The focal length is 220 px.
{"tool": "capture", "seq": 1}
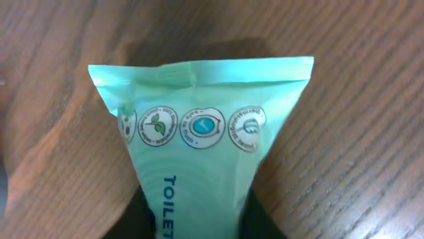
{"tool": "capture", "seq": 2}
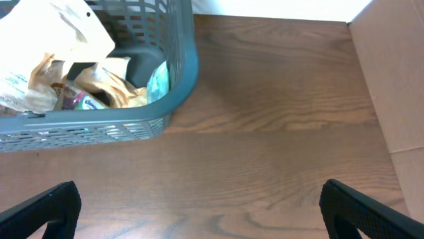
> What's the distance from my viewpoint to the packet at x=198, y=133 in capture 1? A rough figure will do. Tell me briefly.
Depth: 74 mm.
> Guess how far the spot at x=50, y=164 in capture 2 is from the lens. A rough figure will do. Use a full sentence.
The camera is 446 mm from the spot at x=50, y=164 in capture 2.
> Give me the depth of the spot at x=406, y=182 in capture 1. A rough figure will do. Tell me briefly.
About 87 mm.
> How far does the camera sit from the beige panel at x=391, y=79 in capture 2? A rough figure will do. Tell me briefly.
Estimated at 549 mm.
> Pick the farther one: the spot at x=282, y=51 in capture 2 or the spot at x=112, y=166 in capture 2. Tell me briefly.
It would be the spot at x=282, y=51 in capture 2.
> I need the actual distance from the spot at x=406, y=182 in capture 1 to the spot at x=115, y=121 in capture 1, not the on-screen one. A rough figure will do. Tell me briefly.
About 140 mm, straight-line.
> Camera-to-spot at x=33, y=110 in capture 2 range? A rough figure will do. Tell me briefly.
It's about 337 mm away.
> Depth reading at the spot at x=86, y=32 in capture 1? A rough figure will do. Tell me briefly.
Roughly 127 mm from the viewpoint.
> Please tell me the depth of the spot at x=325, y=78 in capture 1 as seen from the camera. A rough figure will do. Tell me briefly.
It's 95 mm away.
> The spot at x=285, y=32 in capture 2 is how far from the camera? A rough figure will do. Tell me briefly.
I'd estimate 643 mm.
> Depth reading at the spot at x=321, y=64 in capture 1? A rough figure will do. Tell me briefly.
Roughly 96 mm from the viewpoint.
